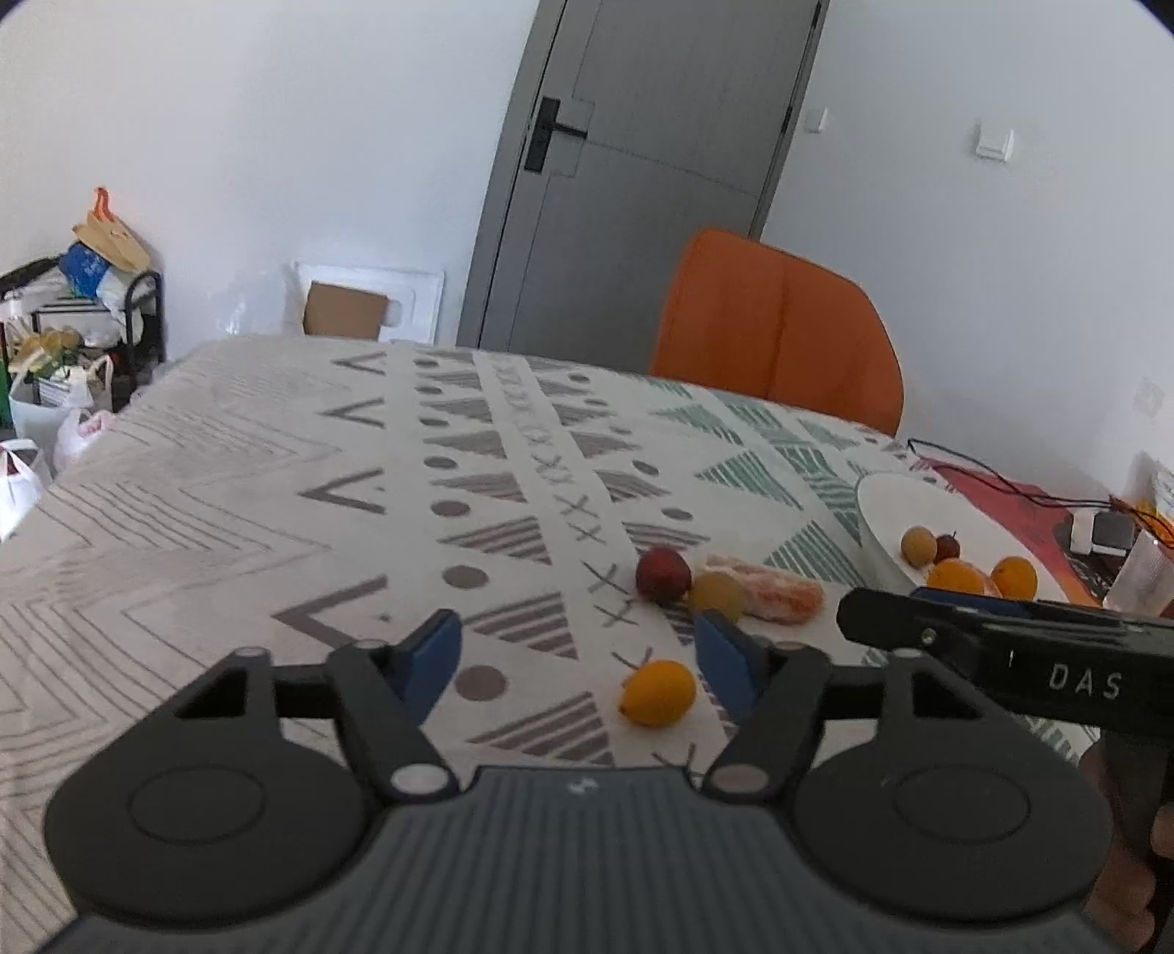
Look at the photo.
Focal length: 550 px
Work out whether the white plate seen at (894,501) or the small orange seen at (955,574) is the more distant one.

The white plate, by depth.

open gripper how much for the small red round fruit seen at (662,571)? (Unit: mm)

Approximately 24 mm.

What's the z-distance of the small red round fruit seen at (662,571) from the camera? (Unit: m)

I'd estimate 0.228 m.

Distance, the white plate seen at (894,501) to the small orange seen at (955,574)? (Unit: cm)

It's about 8.7 cm.

